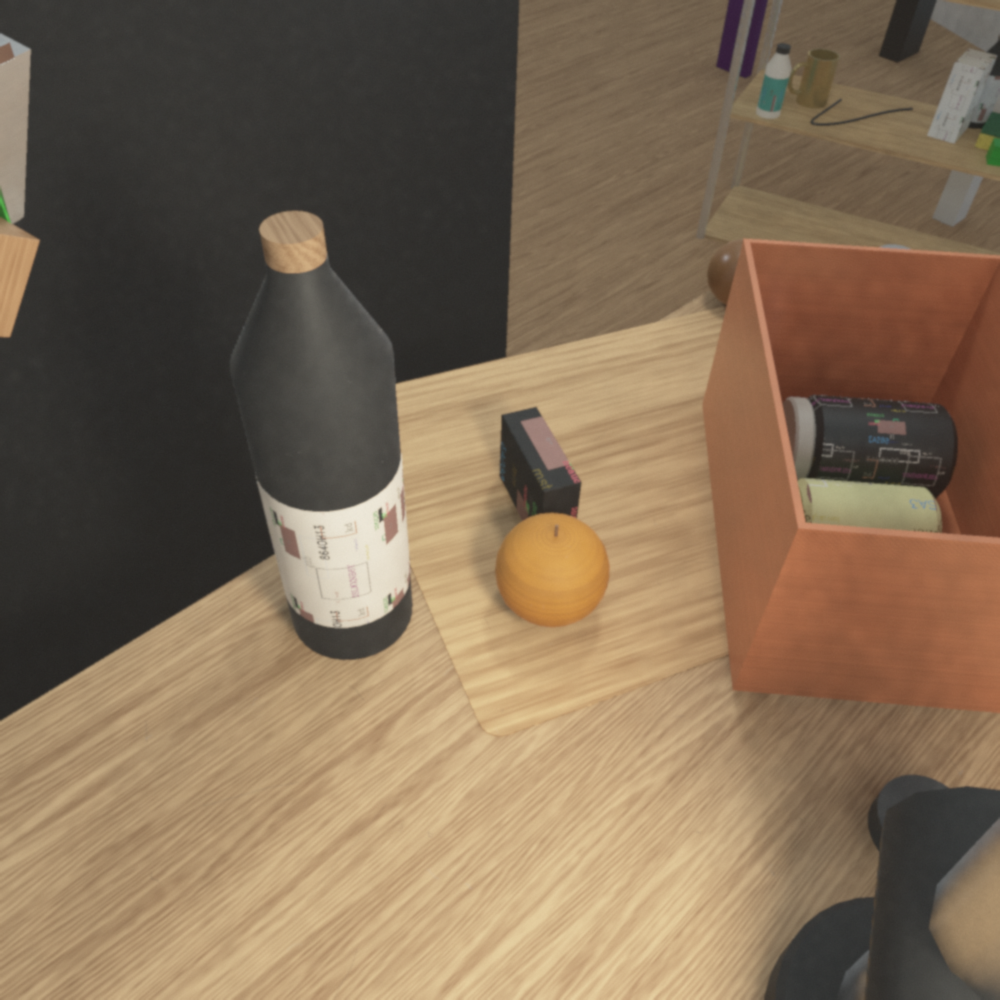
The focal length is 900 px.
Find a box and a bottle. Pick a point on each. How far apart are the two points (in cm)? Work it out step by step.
Box: pixel (536, 467), depth: about 66.6 cm
Bottle: pixel (325, 446), depth: about 48.2 cm
Difference across the image: about 12.0 cm
Depth difference = 66.6 - 48.2 = 18.4 cm
Total distance = sqrt(difference across the image^2 + depth difference^2) = sqrt(12.0^2 + 18.4^2) = 22.0 cm
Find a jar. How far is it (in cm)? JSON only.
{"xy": [872, 441], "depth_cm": 68.8}
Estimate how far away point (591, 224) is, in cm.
230.3
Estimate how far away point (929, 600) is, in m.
0.534
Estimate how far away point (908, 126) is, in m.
2.018
